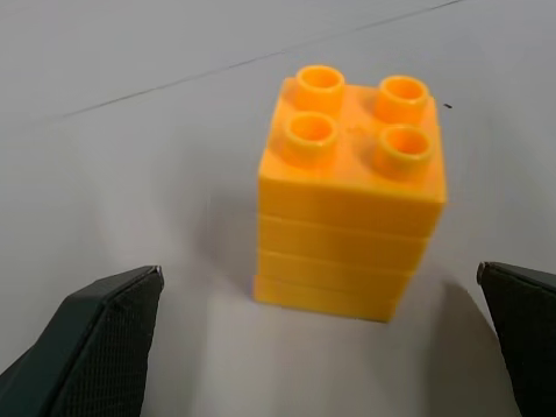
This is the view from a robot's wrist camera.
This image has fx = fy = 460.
Check the length of the cube at [353, 198]. Measure in cm. 4.8
How far off is the cube at [353, 198] from whoever took this picture in cm? 7.8
How far should the jaws open to grab the cube at [353, 198] in cm? 3.1
